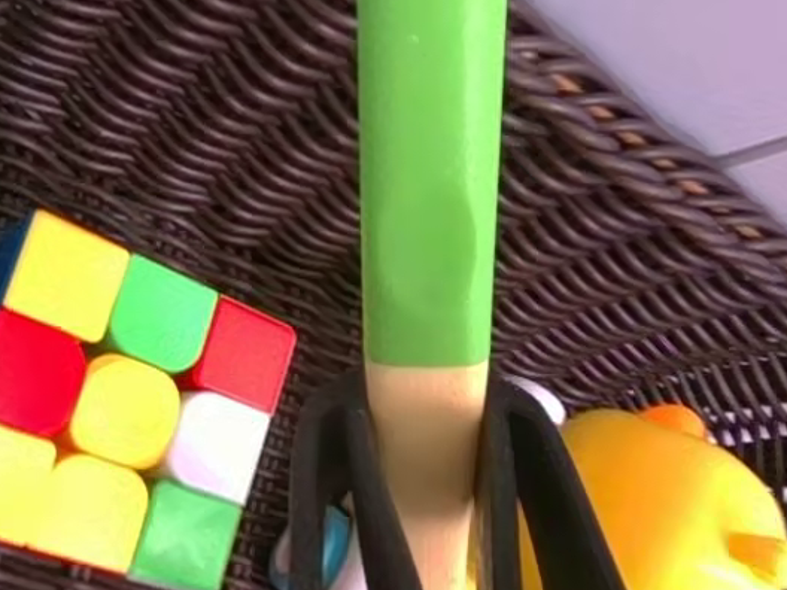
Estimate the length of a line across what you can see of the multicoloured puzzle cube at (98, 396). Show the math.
Actual size ≈ 5.5 cm
Opposite edges: (49, 555), (142, 255)
Size in pixels = sqrt((142 - 49)^2 + (555 - 255)^2) = 314 px
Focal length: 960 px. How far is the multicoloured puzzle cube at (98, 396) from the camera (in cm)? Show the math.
Depth = focal length * actual size / size in pixels = 960 * 5.5 / 314 = 16.8 cm
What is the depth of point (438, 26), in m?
0.10
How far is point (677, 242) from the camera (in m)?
0.22
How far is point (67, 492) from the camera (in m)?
0.17
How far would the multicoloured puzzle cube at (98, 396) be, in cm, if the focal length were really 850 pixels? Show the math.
Depth = focal length * actual size / size in pixels = 850 * 5.5 / 314 = 14.9 cm
